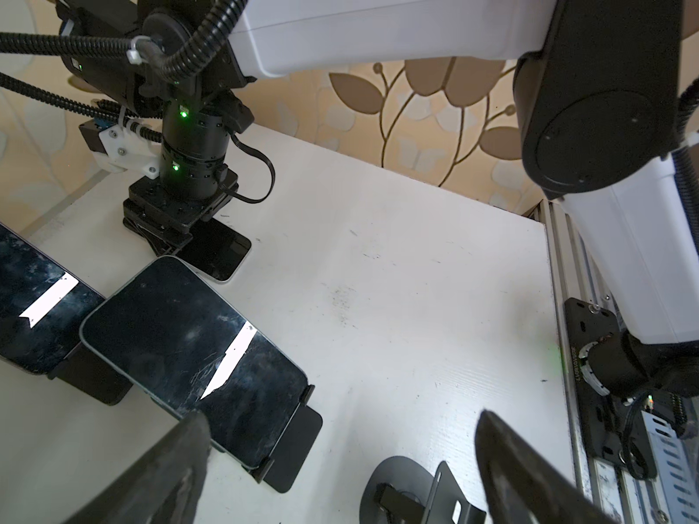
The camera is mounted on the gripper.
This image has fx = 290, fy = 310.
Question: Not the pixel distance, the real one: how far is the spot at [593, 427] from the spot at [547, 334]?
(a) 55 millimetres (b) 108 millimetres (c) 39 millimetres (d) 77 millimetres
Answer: b

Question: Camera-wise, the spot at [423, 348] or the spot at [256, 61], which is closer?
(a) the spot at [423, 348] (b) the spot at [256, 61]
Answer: b

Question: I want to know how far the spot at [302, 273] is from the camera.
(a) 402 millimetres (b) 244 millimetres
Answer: a

